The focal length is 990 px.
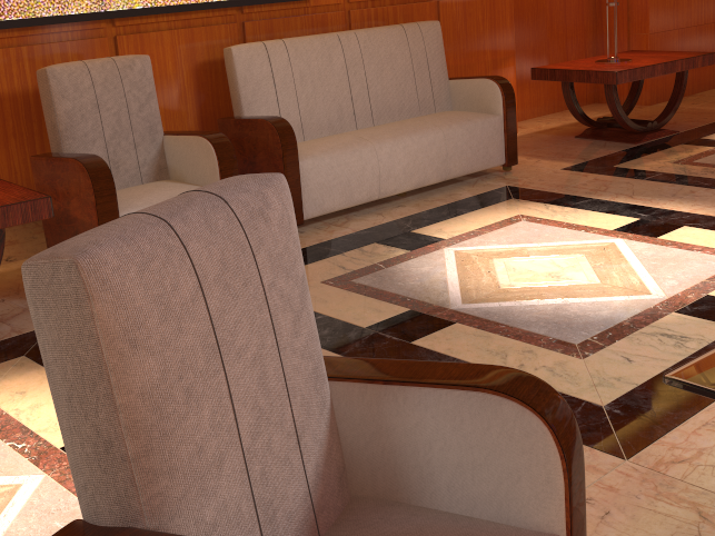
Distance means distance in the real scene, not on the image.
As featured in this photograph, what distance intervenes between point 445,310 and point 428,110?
250 cm

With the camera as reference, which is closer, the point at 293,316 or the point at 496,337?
the point at 293,316

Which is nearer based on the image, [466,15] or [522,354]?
[522,354]

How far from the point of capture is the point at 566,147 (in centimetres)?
667

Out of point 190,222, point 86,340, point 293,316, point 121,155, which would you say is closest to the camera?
point 86,340

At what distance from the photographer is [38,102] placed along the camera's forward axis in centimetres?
476

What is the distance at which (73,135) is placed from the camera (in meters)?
4.41

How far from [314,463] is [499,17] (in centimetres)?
571

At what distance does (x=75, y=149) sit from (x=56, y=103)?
0.72 ft

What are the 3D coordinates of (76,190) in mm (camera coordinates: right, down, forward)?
(-1188, -327, 4161)

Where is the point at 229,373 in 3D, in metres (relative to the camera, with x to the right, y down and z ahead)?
(-0.19, 0.16, 1.50)

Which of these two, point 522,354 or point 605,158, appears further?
point 605,158

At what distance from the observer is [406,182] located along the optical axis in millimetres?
5434

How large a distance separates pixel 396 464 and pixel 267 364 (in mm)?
353

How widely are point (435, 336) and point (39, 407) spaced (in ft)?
4.43

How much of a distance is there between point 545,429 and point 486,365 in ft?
0.57

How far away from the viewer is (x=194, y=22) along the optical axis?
5275 millimetres

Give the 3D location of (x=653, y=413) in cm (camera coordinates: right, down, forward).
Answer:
(85, 41, 286)

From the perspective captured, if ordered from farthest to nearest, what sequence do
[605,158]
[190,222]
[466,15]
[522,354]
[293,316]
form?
[466,15], [605,158], [522,354], [293,316], [190,222]

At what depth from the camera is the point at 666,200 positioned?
5115 millimetres

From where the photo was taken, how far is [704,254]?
13.8 feet

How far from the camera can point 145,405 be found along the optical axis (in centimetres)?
137

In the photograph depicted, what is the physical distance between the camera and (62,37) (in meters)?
4.80
